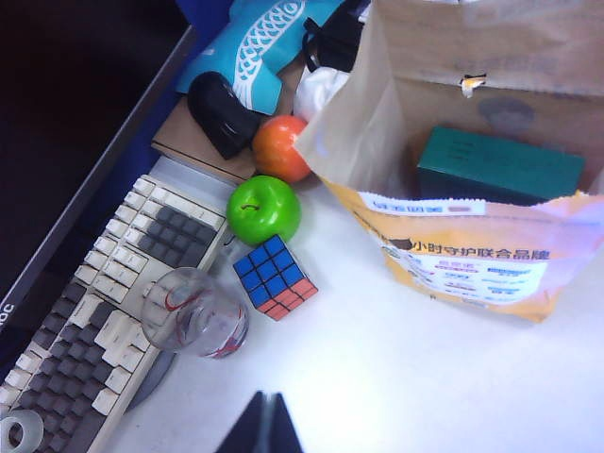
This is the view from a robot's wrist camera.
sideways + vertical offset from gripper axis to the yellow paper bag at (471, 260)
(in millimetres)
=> In the gripper's own frame, pointing the fingers straight at the yellow paper bag at (471, 260) calls for a shift of 100 millimetres to the right and 56 millimetres down.
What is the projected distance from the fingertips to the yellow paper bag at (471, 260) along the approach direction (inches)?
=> I'd say 5.6 inches.
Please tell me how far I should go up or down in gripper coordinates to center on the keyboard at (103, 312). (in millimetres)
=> For the arm to point straight at the keyboard at (103, 312), its up/down shift in gripper coordinates is 233 millimetres down.
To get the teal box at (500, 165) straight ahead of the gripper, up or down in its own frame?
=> In the gripper frame, pointing straight at the teal box at (500, 165) requires the gripper to move down.
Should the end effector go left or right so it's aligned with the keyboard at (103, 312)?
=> Left, I think.
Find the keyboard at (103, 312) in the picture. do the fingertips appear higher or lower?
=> In the picture, the fingertips appear lower than the keyboard at (103, 312).
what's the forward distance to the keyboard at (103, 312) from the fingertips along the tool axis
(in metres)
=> Close to 0.303 metres.
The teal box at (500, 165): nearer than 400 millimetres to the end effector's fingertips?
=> Yes
